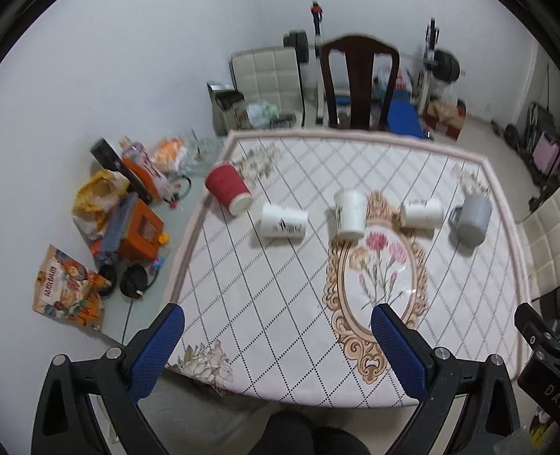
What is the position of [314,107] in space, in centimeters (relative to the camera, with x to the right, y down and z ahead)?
(34.1, -119.6, 201.8)

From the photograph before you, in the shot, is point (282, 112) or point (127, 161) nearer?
point (127, 161)

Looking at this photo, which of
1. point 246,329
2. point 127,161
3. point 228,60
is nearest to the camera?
point 246,329

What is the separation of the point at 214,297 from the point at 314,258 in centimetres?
22.1

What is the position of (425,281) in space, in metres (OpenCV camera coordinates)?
(0.297, 0.106, 0.385)

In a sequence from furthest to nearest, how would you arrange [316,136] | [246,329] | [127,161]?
[316,136]
[127,161]
[246,329]

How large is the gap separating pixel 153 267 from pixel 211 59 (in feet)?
3.500

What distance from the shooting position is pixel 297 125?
1.188 m

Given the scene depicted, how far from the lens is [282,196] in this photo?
1.788 feet

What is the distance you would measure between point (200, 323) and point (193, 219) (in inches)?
10.37

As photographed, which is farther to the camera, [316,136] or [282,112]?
[282,112]

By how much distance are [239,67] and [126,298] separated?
4.376ft

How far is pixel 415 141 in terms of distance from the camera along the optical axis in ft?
1.927

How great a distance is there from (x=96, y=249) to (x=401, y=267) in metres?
0.724

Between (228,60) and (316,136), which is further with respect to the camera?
(228,60)

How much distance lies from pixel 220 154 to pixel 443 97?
2.049 metres

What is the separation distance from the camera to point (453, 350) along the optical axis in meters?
0.298

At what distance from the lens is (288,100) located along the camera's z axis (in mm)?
1241

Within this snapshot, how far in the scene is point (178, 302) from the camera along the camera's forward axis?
441mm

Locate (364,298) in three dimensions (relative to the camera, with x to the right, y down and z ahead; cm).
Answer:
(16.1, 13.2, 39.3)

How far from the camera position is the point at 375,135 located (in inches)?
24.21

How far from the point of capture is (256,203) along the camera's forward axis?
0.545 m

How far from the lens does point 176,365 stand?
1.199 ft
